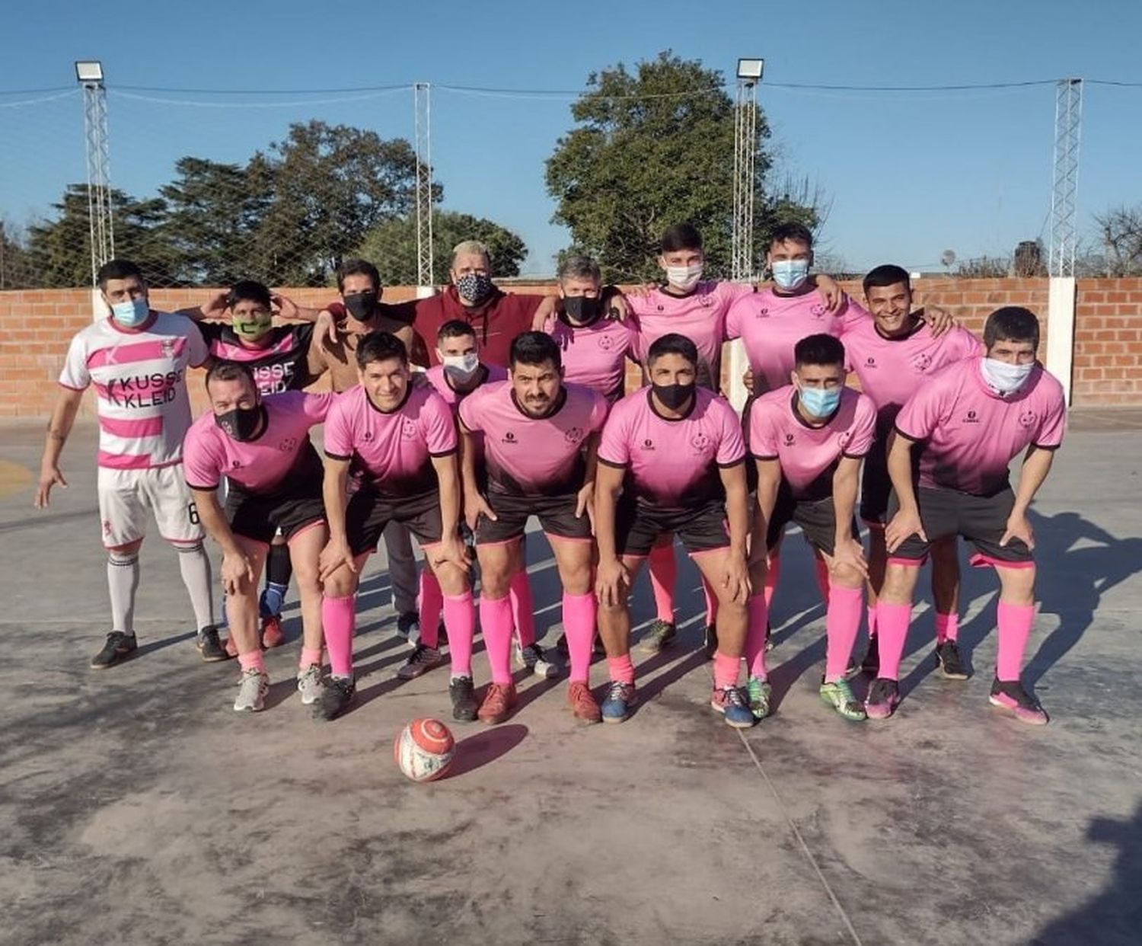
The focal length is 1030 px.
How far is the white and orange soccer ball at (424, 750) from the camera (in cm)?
380.5
